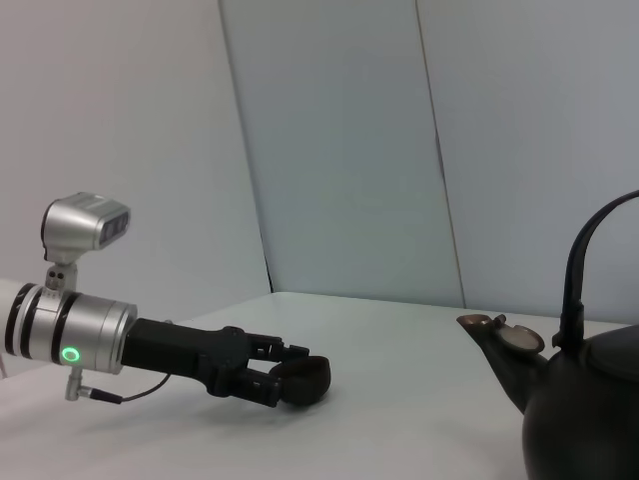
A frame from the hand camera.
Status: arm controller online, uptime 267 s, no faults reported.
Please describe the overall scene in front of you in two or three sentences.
A robot arm reaches in from the left, its gripper around a small dark cup above a pale, flat surface. Part of a kettle with a spout and an arched handle is visible on the right. Plain, light-coloured panels form the background.

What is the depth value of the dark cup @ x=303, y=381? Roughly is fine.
0.49 meters

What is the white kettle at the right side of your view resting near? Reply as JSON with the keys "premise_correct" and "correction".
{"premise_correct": false, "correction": "The kettle at the right is black, not white."}

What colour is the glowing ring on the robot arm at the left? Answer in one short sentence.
The glowing ring is green.

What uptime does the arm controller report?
267 s

